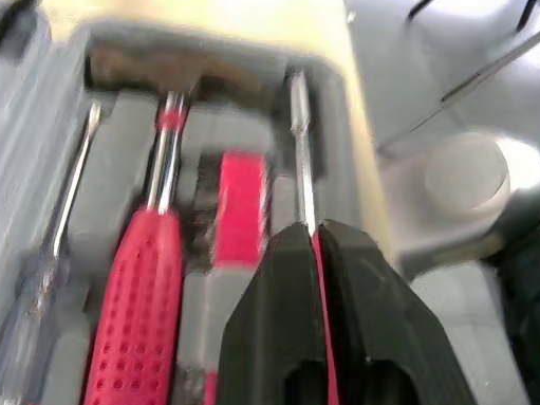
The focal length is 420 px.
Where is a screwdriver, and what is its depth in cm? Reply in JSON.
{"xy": [134, 346], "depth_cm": 11.2}
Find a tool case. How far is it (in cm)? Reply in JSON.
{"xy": [3, 154], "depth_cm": 13.1}
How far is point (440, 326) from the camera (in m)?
0.06
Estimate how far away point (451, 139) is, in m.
0.30
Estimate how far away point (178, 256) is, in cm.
13.2
